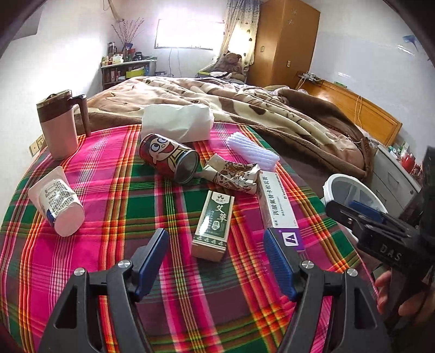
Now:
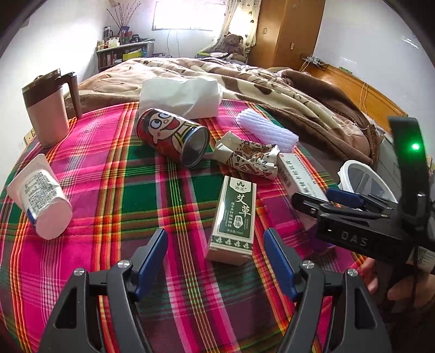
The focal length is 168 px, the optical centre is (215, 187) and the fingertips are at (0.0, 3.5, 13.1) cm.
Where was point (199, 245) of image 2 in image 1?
[187, 245]
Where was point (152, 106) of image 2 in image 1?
[152, 131]
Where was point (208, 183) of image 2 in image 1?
[197, 197]
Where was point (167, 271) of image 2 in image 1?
[161, 265]
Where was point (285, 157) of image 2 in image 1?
[263, 175]
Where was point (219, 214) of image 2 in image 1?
[201, 219]
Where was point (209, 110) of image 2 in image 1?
[202, 134]
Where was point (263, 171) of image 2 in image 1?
[243, 187]
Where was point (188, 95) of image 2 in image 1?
[184, 121]
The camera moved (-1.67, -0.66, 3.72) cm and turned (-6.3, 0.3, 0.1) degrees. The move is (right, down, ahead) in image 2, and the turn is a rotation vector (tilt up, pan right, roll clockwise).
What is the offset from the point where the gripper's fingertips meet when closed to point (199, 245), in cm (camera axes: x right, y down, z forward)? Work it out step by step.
Match in image 1: (187, 245)
Lens distortion: small
With the camera's turn undone = (187, 245) rotated by (6.3, -0.3, -0.1) degrees = (187, 225)
Shift in y = 225 − 245 = -20 px
Pixels from centre = 225 − 187 = 38 px
Depth = (focal length × move down − pixels from centre × move ahead) / shift = (168 × (-0.66) − 38 × 3.72) / (-20) = (-110.88 − 141.36) / (-20) = -252.24 / (-20) = 12.6 cm
Right of the camera ≈ -1.2 cm
Down from the camera ≈ 4.6 cm
Offset = (right, down, depth) − fingertips = (-1.2, 4.6, 12.6) − (0.0, 3.5, 13.1) = (-1.2, 1.1, -0.5) cm
Is that point where the fingertips would close? yes
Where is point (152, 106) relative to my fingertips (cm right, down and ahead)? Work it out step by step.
Match in image 1: (152, 131)
Lens distortion: too large to triangulate
Depth ≈ 21.2 cm
Right of the camera ≈ -9.1 cm
Down from the camera ≈ -11.8 cm
Offset = (right, down, depth) − fingertips = (-9.1, -11.8, 21.2) − (0.0, 3.5, 13.1) = (-9.1, -15.3, 8.1) cm
Is that point where the fingertips would close? no
